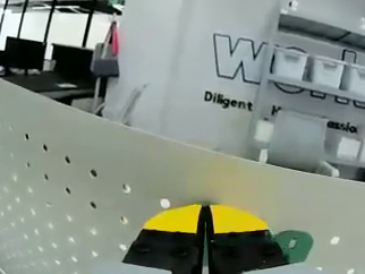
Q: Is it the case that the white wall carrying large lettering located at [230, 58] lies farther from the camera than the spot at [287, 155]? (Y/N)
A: Y
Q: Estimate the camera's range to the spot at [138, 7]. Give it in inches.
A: That's 91.0 inches.
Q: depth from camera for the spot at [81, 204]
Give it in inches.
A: Estimated at 6.4 inches.
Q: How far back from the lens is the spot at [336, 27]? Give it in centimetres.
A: Looks like 158.1 centimetres.
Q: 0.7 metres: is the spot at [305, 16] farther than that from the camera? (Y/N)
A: Y
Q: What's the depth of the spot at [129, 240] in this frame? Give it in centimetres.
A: It's about 15.4 centimetres away.
